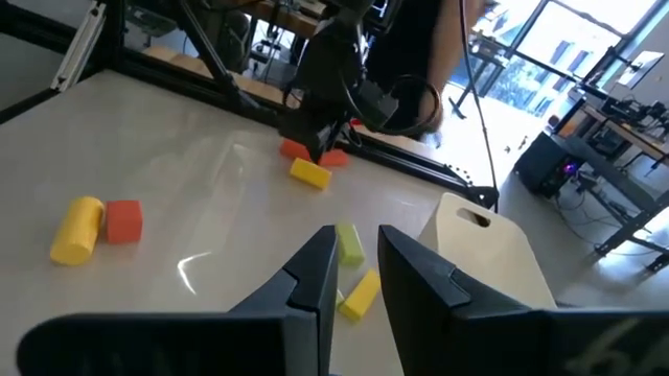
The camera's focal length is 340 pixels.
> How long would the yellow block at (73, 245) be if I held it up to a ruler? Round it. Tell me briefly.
Approximately 7 cm.
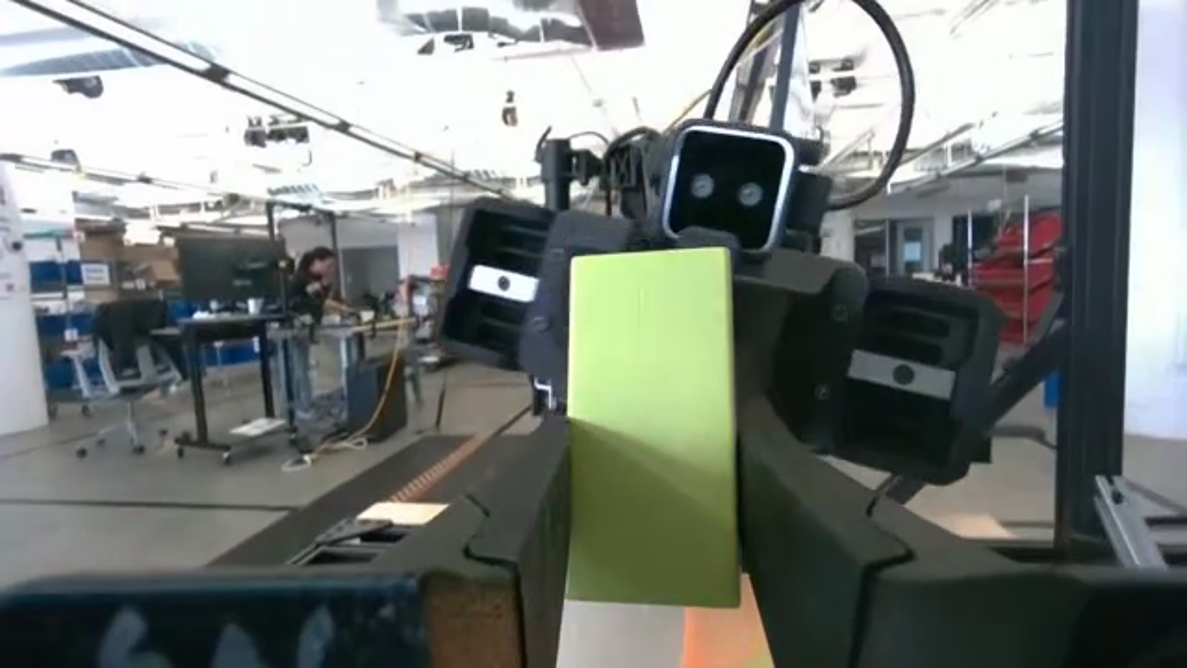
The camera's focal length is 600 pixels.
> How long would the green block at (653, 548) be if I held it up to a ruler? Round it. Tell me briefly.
Approximately 6 cm.
